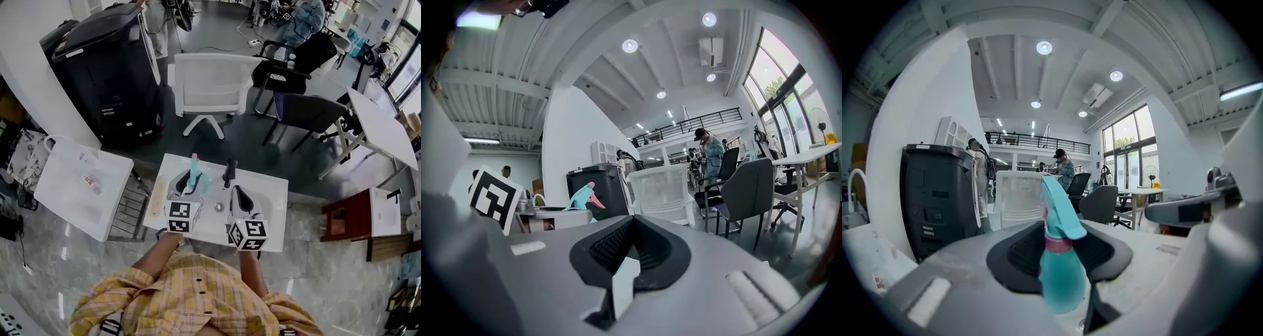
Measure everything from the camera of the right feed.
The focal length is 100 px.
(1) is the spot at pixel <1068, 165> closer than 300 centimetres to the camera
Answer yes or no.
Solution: Yes
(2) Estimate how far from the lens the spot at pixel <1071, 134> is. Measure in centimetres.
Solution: 607
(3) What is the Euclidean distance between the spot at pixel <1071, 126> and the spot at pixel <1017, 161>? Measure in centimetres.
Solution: 410
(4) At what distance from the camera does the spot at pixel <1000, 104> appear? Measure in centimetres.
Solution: 484
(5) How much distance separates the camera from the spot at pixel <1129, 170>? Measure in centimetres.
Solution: 394
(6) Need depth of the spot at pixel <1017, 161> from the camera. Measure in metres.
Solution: 6.07
